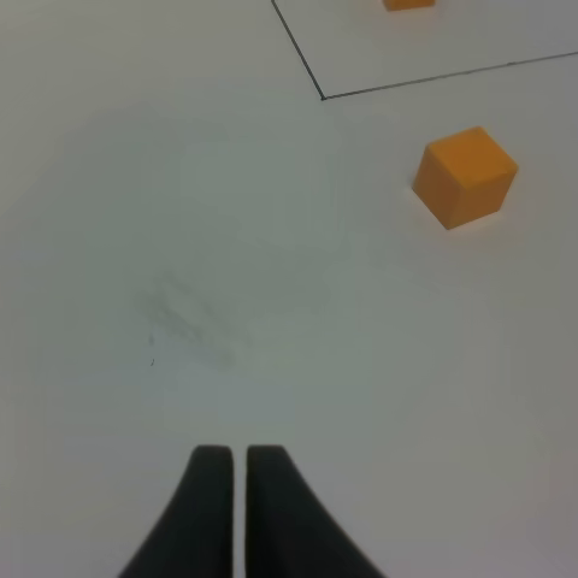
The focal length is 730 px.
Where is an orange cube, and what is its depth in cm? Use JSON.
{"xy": [465, 177], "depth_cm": 39.5}
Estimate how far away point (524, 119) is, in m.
0.470
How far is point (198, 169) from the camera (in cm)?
44.7
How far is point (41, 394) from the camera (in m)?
0.361
